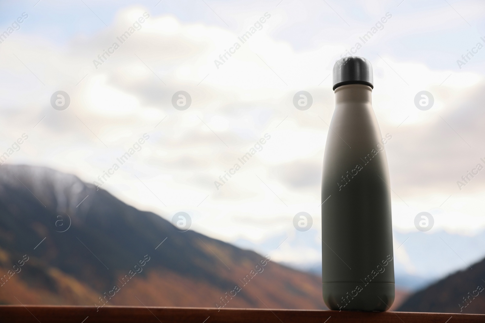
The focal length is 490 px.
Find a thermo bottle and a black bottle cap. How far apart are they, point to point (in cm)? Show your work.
Thermo bottle: at (356, 197), depth ≈ 48.9 cm
Black bottle cap: at (352, 72), depth ≈ 52.1 cm
Gap across the image ≈ 13.3 cm
Depth gap = 52.1 - 48.9 = 3.2 cm
Distance = √(gap across the image² + depth gap²) = √(13.3² + 3.2²) = 13.7 cm
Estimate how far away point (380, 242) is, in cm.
48.4
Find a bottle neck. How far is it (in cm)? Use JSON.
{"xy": [353, 94], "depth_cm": 52.3}
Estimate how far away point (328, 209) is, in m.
0.50
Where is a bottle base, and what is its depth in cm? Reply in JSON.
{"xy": [359, 296], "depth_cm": 47.1}
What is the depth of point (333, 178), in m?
0.51
